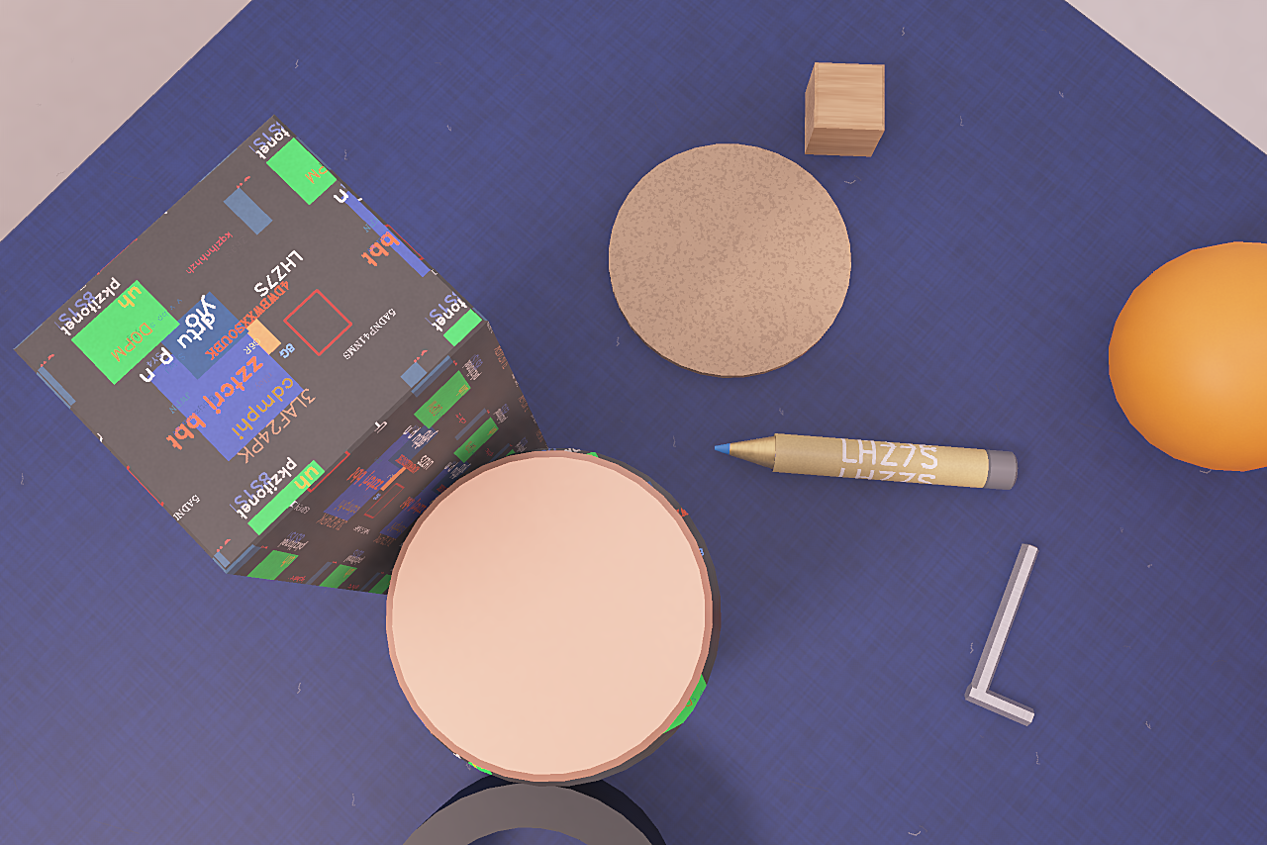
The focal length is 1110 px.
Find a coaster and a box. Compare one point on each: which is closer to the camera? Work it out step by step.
Coaster: pixel (730, 260), depth ≈ 43.2 cm
Box: pixel (284, 371), depth ≈ 22.4 cm
Depths: 22.4 < 43.2
Closer: box
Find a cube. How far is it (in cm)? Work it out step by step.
Pixel: (844, 109)
Edges: (844, 63), (844, 154)
Apparent size = 154 - 63 = 91 px
Real size ≈ 3.4 cm
Depth = focal length · real size / apparent size = 1110 · 3.4 / 91 = 41.5 cm
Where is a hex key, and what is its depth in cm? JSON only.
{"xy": [998, 642], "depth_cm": 40.4}
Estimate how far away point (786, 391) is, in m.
0.43
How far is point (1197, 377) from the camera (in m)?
0.36
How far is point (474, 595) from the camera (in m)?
0.28
